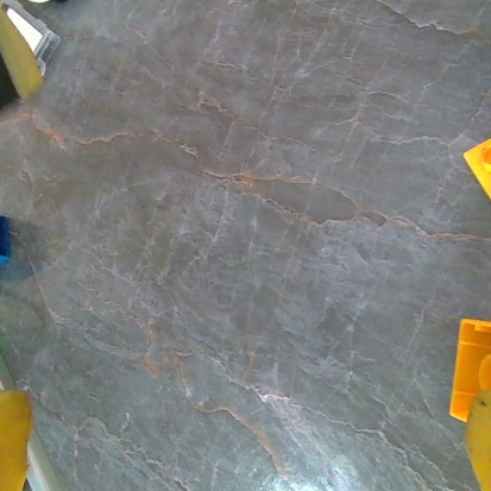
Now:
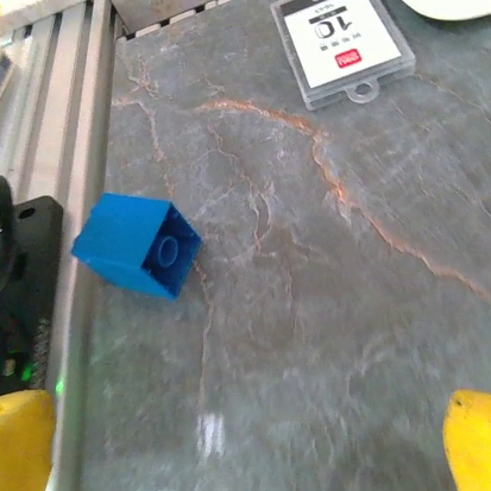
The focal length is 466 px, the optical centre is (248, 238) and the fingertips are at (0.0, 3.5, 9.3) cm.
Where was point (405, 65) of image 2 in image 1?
[51, 38]
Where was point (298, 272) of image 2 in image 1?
[55, 194]
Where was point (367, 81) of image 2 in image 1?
[38, 64]
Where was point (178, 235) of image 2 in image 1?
out of view
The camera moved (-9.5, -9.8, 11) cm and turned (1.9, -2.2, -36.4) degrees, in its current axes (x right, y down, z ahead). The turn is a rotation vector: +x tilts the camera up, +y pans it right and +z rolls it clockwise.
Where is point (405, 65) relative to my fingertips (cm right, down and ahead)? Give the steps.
Match in image 1: (51, 38)
Lens distortion: small
Without the rotation = (51, 38) rotated by (-1.9, 2.2, 36.4) degrees = (221, -13)
Shift in x = 221 - 405 = -184 px
Pixels from centre = 221 - 248 = -27 px
Depth = (focal length * move right - pixels from centre * move ahead) / shift = (466 * (-9.5) - (-27) * 11) / (-184) = (-4427 - (-297)) / (-184) = -4130 / (-184) = 22.4 cm
Right of the camera = (x - centre x) * depth / focal length = (405 - 248) * 22.4 / 466 = 7.5 cm
Down from the camera = (y - centre y) * depth / focal length = (65 - 238) * 22.4 / 466 = -8.3 cm
Offset = (right, down, depth) - fingertips = (7.5, -8.3, 22.4) - (0.0, 3.5, 9.3) = (7.5, -11.8, 13.1) cm
Is that point where the fingertips would close? no
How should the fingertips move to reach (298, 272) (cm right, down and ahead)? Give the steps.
Match in image 1: (55, 194)
Lens distortion: small
Without the rotation = (55, 194) rotated by (-1.9, 2.2, 36.4) degrees = (133, 111)
Shift in x = 133 - 298 = -165 px
Pixels from centre = 133 - 248 = -115 px
Depth = (focal length * move right - pixels from centre * move ahead) / shift = (466 * (-9.5) - (-115) * 11) / (-165) = (-4427 - (-1265)) / (-165) = -3162 / (-165) = 19.2 cm
Right of the camera = (x - centre x) * depth / focal length = (298 - 248) * 19.2 / 466 = 2.1 cm
Down from the camera = (y - centre y) * depth / focal length = (272 - 238) * 19.2 / 466 = 1.4 cm
Offset = (right, down, depth) - fingertips = (2.1, 1.4, 19.2) - (0.0, 3.5, 9.3) = (2.1, -2.1, 9.9) cm
Is that point where the fingertips would close? no
